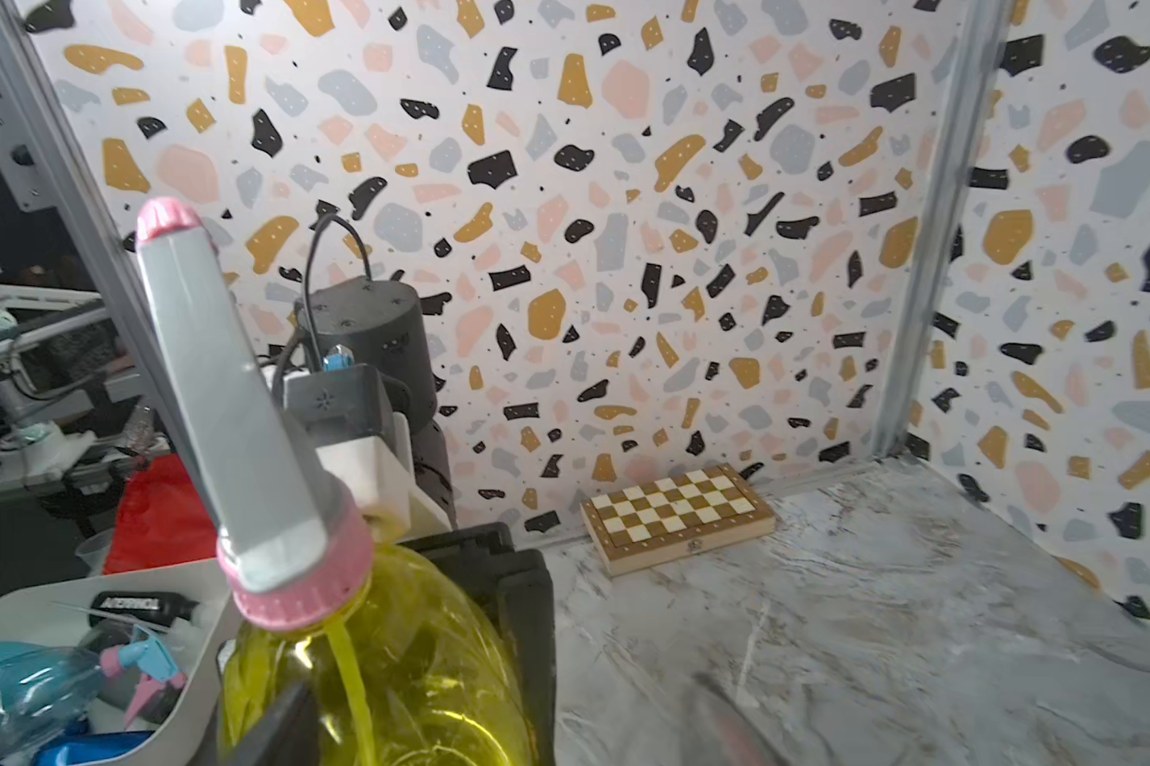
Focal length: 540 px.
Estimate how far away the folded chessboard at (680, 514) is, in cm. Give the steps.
Physical size: about 24.6 cm
Opposite edges: (592, 539), (757, 494)
Size in the image = sqrt((757 - 592)^2 + (539 - 494)^2) = 171 px
Distance from the camera = focal length * physical size / size in the image = 540 * 24.6 / 171 = 77.7 cm
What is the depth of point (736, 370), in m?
0.808
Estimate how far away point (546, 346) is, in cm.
74.8
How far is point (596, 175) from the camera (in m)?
0.663
